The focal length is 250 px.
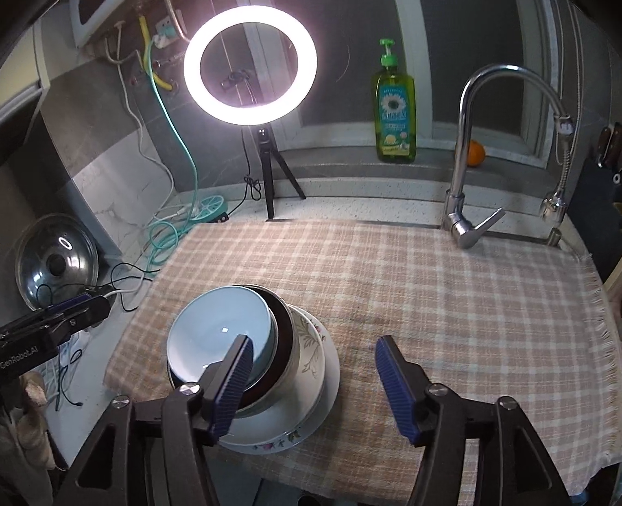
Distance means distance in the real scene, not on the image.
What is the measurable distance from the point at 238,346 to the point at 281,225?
1.401 ft

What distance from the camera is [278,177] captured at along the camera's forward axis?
2.061 ft

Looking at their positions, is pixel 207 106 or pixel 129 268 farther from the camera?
pixel 129 268

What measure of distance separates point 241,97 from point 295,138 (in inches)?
10.17

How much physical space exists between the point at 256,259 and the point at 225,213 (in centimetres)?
24.4

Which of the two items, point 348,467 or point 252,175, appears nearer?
point 348,467

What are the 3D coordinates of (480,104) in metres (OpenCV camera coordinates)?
(0.440, -0.406, 0.463)

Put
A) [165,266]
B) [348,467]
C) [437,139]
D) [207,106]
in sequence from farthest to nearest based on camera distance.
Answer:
[437,139]
[165,266]
[207,106]
[348,467]

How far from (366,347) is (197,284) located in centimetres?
32.2

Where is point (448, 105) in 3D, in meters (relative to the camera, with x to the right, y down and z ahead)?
(0.350, -0.389, 0.495)

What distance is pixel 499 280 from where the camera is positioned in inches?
12.37

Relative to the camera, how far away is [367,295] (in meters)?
0.350

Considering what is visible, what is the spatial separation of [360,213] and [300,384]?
0.401m

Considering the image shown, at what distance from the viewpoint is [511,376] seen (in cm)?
21.4

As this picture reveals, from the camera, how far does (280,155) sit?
535 mm

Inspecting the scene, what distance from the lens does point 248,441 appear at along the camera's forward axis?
0.188 metres

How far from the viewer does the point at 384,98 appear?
416 mm

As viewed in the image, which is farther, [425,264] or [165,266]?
[165,266]

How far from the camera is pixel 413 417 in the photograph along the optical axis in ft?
0.201

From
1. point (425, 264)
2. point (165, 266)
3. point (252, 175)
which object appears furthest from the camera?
point (252, 175)

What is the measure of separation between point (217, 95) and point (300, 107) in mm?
246

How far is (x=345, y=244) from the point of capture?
0.436 meters

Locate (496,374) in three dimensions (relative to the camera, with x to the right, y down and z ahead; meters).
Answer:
(0.234, 0.146, 0.223)
